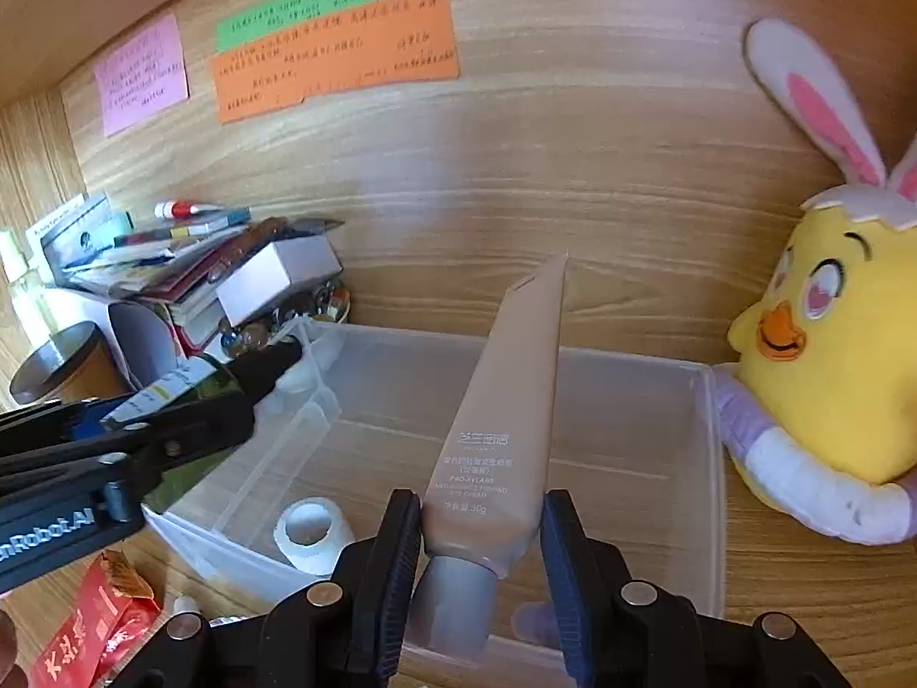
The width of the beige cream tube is three centimetres.
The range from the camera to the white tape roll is twenty-three centimetres.
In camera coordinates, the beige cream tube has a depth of fourteen centimetres.
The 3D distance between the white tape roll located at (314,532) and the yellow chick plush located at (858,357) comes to twenty-seven centimetres.
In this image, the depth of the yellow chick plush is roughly fifteen centimetres.
